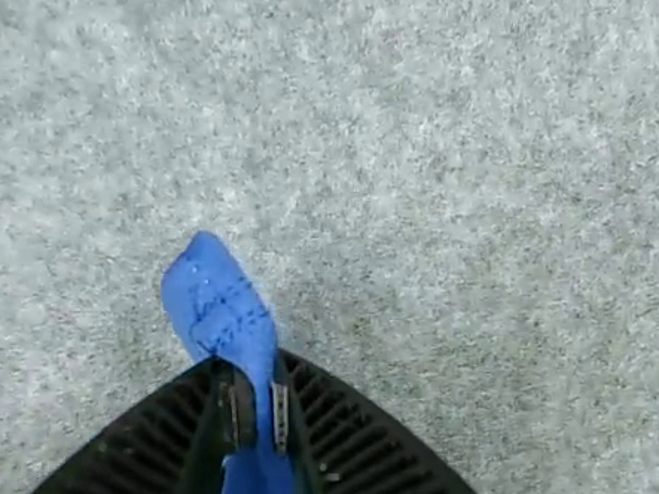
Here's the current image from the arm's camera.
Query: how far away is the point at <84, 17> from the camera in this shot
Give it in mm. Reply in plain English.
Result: The camera is separated from the point at <84, 17> by 174 mm.
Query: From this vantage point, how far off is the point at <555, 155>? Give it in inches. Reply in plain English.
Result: The distance between the lens and the point at <555, 155> is 7.8 in.
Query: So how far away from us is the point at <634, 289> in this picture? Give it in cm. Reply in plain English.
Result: Measured from the camera, the point at <634, 289> is 20.9 cm away.
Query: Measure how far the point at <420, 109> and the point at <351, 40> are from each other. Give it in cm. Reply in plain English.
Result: The real-world distance between the point at <420, 109> and the point at <351, 40> is approximately 2.7 cm.
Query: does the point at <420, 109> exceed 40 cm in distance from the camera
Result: nope
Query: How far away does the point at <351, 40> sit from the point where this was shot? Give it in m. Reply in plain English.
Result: The distance from the camera to the point at <351, 40> is 0.187 m.
